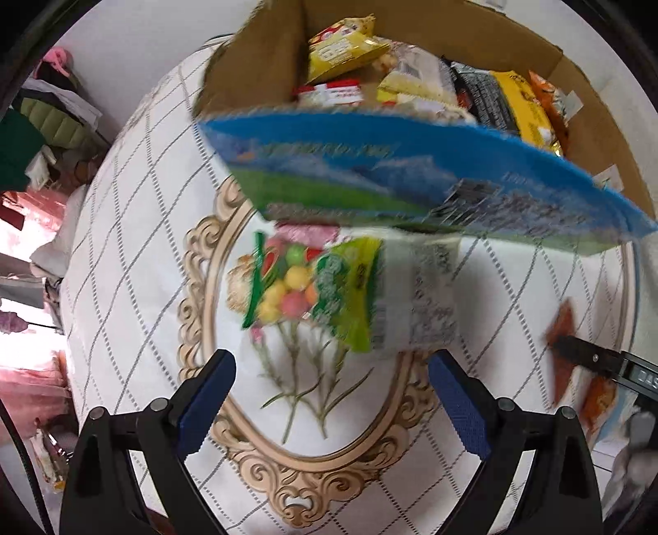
> What is the Euclidean distance between point (437, 222) and point (263, 317)?
[1] 9.6 in
[2] 2.8 in
[3] 5.2 in
3
> Does point (520, 382) appear closer to the camera than point (149, 192) in this picture?
[1] No
[2] Yes
2
> Which is farther out, point (263, 317) or point (545, 214)?
[1] point (545, 214)
[2] point (263, 317)
2
> i need the depth for point (290, 482)
[1] 28.2 in
[2] 6.0 in
[3] 13.1 in
2
> How much distance separates the camera from point (296, 426)?
[1] 6.5 in
[2] 3.0 in
1
